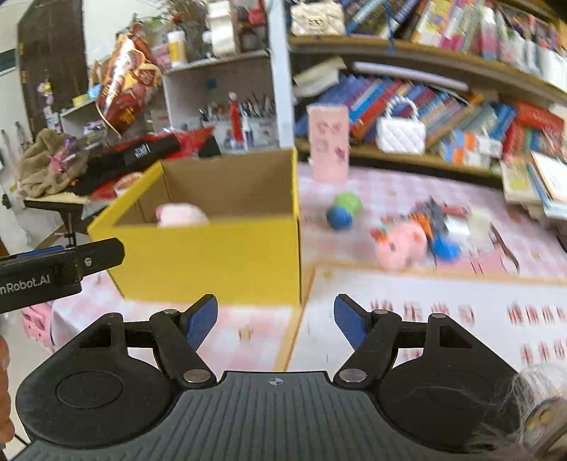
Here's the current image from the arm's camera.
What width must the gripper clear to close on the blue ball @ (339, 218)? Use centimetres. 3.6 cm.
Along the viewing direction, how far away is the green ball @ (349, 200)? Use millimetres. 409 mm.
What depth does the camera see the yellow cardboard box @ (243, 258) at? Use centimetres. 25.4 cm.
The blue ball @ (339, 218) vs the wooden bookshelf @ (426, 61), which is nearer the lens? The blue ball.
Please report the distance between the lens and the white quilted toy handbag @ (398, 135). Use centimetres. 56.0 cm.
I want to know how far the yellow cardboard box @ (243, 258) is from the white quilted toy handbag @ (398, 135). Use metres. 0.524 m.
